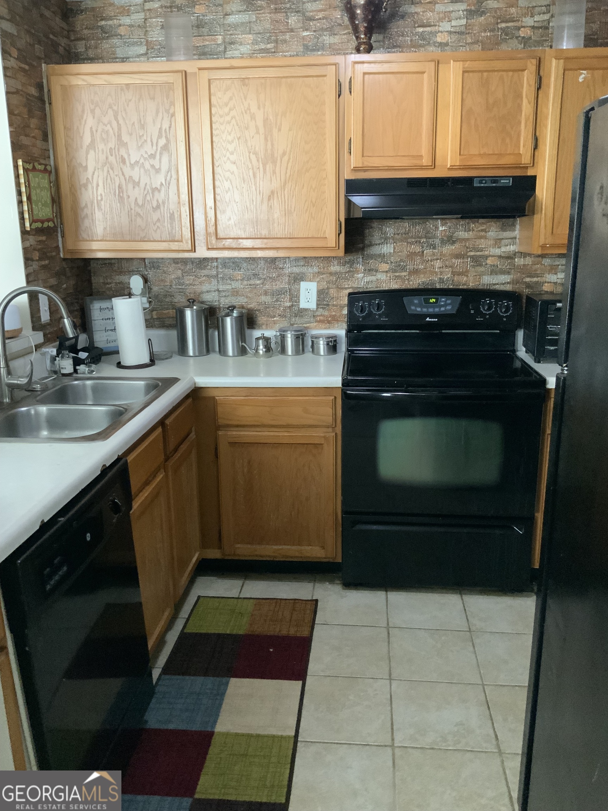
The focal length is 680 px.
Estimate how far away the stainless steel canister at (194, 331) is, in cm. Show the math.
Edge pixels: (191, 298), (193, 356)
Actual size ≈ 27.3 cm
Size in the image = √((193 − 191)² + (356 − 298)²) = 58 px
Distance = focal length × actual size ÷ size in the image = 680 × 27.3 ÷ 58 = 320.1 cm
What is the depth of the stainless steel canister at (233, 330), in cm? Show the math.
Edge pixels: (232, 305), (232, 356)
Actual size ≈ 23.6 cm
Size in the image = 356 − 305 = 51 px
Distance = focal length × actual size ÷ size in the image = 680 × 23.6 ÷ 51 = 314.7 cm
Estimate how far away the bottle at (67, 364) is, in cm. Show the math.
Edge pixels: (64, 350), (67, 375)
Actual size ≈ 10.2 cm
Size in the image = √((67 − 64)² + (375 − 350)²) = 25 px
Distance = focal length × actual size ÷ size in the image = 680 × 10.2 ÷ 25 = 277.4 cm
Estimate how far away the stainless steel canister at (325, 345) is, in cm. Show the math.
Edge pixels: (310, 343), (337, 343)
Actual size ≈ 12.5 cm
Size in the image = 337 − 310 = 27 px
Distance = focal length × actual size ÷ size in the image = 680 × 12.5 ÷ 27 = 314.8 cm
